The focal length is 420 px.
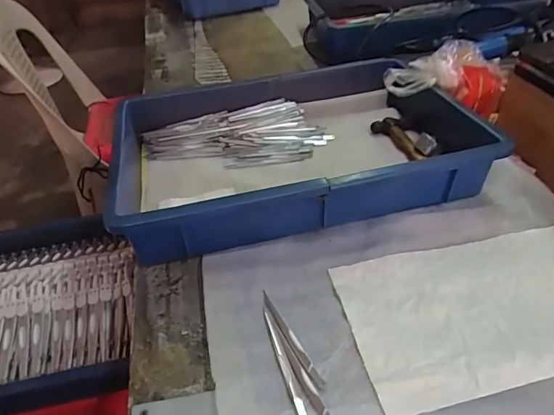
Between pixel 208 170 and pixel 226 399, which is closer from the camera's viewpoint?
pixel 226 399

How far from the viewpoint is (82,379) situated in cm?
47.0

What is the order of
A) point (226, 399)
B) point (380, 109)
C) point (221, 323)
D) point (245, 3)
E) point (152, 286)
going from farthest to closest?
point (245, 3) → point (380, 109) → point (152, 286) → point (221, 323) → point (226, 399)

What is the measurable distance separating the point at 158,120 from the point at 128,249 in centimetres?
19.3

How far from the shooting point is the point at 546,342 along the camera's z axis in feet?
1.133

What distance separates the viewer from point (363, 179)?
42.2cm

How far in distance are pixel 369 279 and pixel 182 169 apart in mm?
307

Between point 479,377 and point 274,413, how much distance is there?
0.160m

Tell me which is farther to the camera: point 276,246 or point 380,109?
point 380,109

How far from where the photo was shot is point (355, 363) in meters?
0.350

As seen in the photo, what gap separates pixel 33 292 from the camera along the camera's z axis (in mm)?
559

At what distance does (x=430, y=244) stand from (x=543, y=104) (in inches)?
9.13

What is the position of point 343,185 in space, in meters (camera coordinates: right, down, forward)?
(0.065, -0.022, 0.419)

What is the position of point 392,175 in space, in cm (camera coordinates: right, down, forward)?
(11.6, -3.3, 42.8)

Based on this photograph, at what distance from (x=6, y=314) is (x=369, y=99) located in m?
0.589

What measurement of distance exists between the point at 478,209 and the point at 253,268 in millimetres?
264

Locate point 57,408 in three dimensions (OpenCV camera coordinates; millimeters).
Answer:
(-269, 247, 518)

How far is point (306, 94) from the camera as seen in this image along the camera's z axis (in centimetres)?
64.3

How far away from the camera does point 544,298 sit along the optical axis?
383 mm

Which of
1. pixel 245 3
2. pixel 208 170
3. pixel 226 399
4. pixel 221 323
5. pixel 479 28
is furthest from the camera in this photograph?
pixel 245 3

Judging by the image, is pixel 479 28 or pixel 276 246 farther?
pixel 479 28

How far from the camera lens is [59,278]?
0.574m

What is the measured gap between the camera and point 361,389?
333mm
